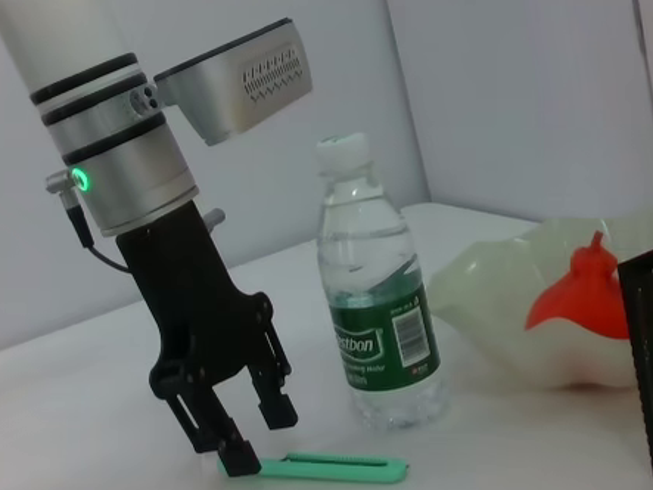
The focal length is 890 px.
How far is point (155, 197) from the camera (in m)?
0.45
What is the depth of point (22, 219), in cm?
89.7
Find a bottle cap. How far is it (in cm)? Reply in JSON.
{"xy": [342, 155], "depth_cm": 51.3}
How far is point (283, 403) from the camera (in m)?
0.52
